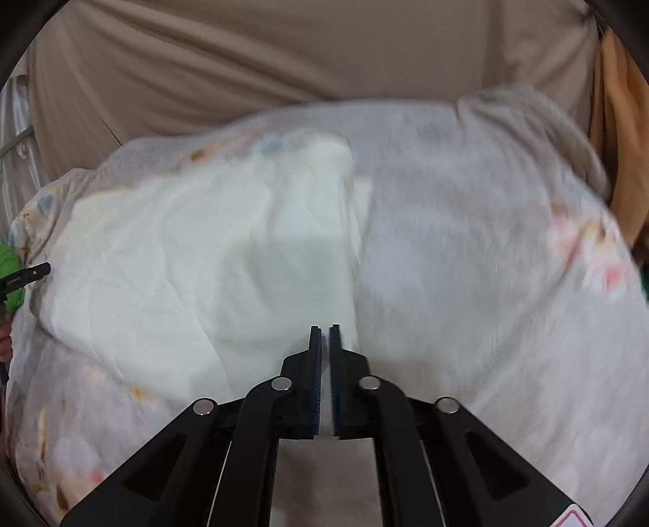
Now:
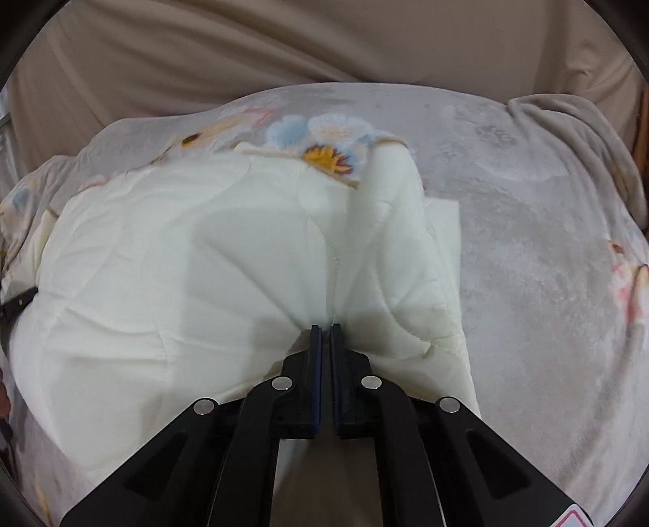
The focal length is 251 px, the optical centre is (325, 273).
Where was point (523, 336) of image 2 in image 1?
[424, 261]
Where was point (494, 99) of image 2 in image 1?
[444, 100]
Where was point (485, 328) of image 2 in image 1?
[388, 255]
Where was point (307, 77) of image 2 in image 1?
[285, 101]
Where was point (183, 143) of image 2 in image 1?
[192, 159]
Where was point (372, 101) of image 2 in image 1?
[332, 116]
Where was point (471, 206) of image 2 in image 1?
[392, 182]
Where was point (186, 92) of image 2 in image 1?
[190, 117]
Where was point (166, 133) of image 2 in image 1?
[175, 151]
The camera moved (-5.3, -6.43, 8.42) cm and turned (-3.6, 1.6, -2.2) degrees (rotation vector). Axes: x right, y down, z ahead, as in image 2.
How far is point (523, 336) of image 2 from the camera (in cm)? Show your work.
Same point in image 1: (424, 261)
Lens distortion: too large to triangulate
Depth ≈ 12.9 cm
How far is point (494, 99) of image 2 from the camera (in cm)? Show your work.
Same point in image 1: (444, 100)
Lens distortion: too large to triangulate
Depth ≈ 29.4 cm
